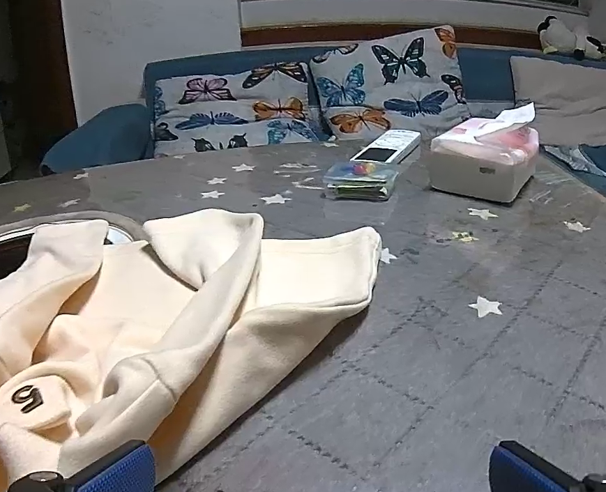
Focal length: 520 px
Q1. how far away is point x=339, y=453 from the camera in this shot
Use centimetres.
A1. 21.3 centimetres.

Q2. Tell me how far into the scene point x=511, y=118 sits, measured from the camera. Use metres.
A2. 0.503 metres.

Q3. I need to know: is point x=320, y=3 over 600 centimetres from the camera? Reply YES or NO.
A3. NO.

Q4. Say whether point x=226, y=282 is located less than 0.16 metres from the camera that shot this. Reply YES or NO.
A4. NO.

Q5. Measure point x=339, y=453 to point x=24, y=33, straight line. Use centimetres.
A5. 431.7 centimetres.

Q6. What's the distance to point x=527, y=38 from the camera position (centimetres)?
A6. 240.0 centimetres.

